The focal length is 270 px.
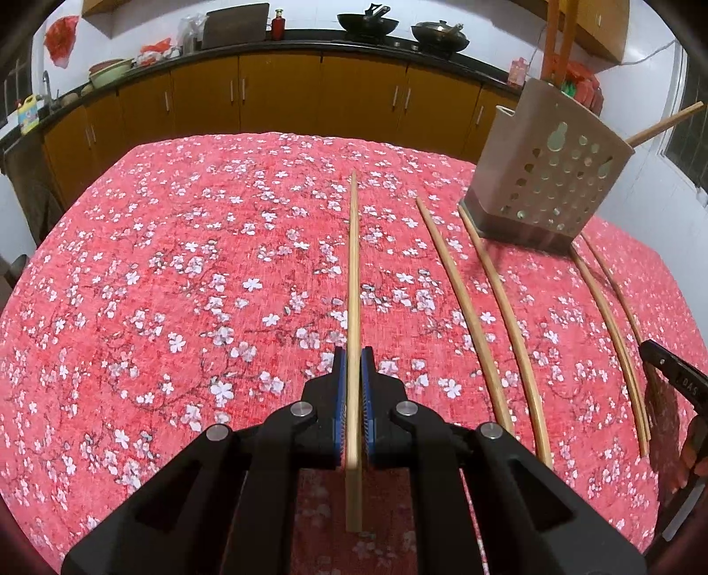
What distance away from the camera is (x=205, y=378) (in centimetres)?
11.1

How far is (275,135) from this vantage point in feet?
0.954

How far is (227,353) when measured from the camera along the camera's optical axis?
12.1cm

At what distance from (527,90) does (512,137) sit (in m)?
0.041

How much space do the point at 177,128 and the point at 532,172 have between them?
4.995 feet

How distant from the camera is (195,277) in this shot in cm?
14.7

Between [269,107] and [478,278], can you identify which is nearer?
[478,278]

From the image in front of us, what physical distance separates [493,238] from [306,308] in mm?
171

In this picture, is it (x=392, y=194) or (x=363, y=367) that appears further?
(x=392, y=194)

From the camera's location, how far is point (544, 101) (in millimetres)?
112

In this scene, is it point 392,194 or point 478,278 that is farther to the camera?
point 392,194

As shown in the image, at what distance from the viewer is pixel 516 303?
16.9 cm

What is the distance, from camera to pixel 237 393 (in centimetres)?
11.0

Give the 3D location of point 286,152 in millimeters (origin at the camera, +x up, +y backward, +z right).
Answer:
(145, -262, -72)

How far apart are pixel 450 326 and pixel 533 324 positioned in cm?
6.9

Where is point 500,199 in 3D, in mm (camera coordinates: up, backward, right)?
(69, -186, 116)

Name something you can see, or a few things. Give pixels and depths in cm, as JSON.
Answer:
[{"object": "bamboo chopstick", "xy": [352, 274], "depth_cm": 15.8}, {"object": "red floral tablecloth", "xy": [176, 288], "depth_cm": 14.0}, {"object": "beige perforated utensil holder", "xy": [549, 176], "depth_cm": 16.0}]

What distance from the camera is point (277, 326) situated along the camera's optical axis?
0.444 feet
